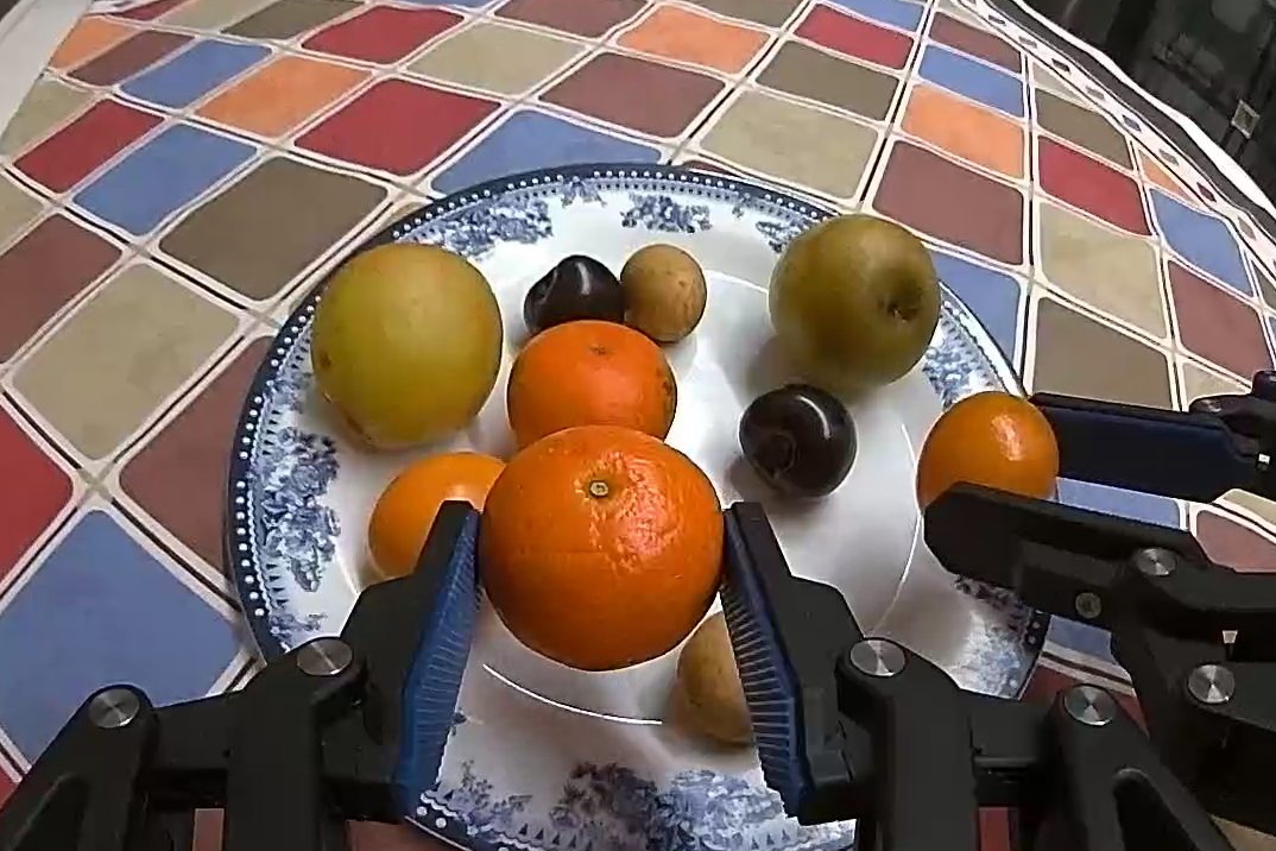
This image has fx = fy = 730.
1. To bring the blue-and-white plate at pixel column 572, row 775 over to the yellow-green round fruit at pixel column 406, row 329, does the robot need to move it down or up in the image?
up
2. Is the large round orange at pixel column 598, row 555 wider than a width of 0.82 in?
Yep
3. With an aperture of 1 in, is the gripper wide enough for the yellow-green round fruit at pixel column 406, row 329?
Nope
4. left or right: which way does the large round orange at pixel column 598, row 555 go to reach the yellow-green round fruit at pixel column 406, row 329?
left
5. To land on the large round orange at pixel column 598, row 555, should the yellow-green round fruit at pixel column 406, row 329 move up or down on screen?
down
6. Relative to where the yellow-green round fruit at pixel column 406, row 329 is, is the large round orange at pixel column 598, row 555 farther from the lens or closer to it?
closer
